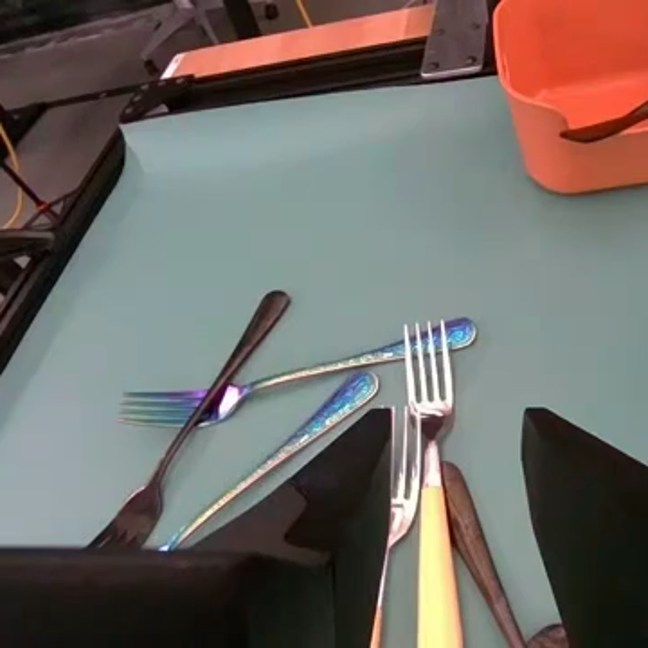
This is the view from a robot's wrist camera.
Query: Which arrow key, left or right, moves a cursor on this image from the dark fork @ (130,528) toward the silver fork @ (405,465)?
Result: Right.
Query: A lid slides in horizontally and hides the dark fork @ (130,528) only after hiding the silver fork @ (405,465). From which side of the image does it enter: left or right?
Result: Right.
